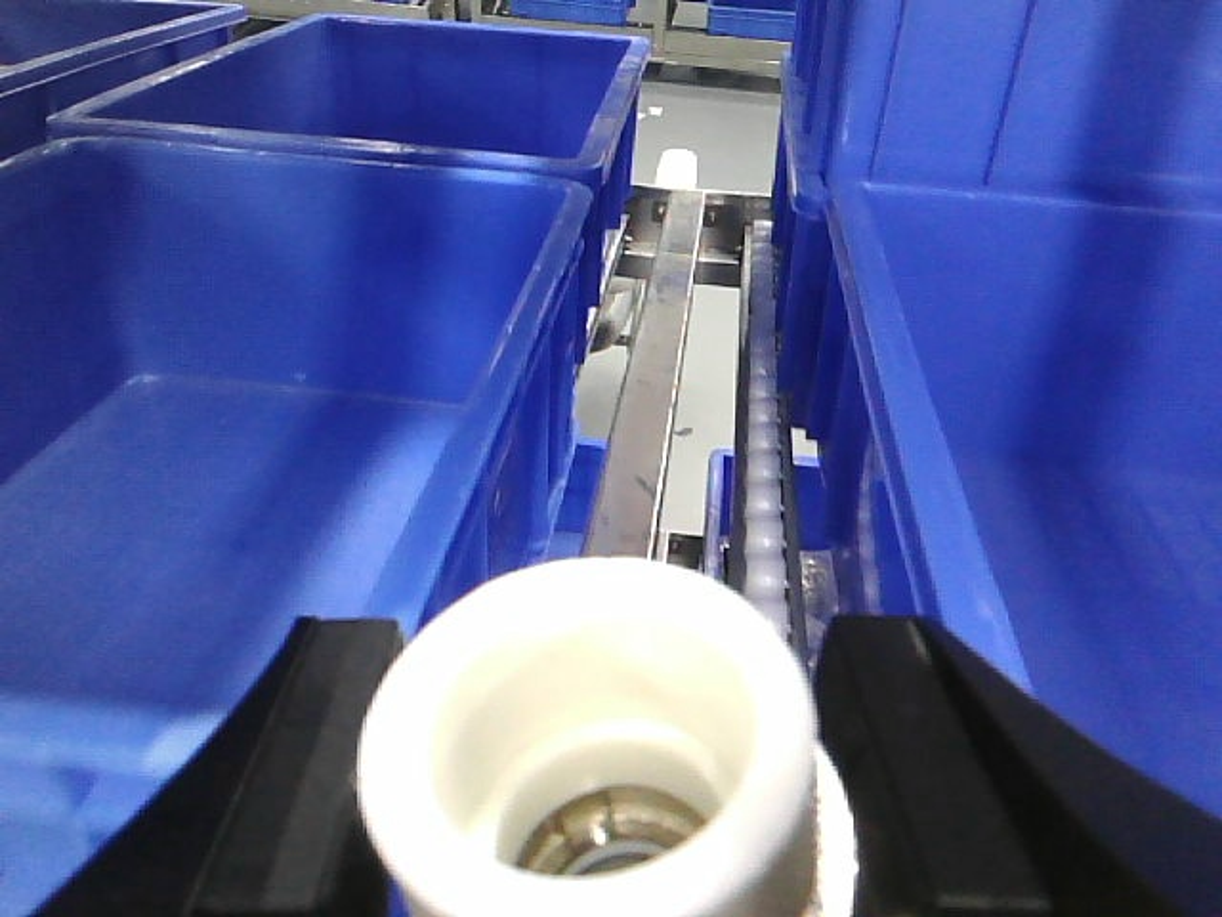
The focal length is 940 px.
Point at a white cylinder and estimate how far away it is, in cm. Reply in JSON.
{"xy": [575, 679], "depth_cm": 10.5}
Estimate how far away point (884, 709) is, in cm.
9.5
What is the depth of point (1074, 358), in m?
0.552
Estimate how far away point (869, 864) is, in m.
0.088
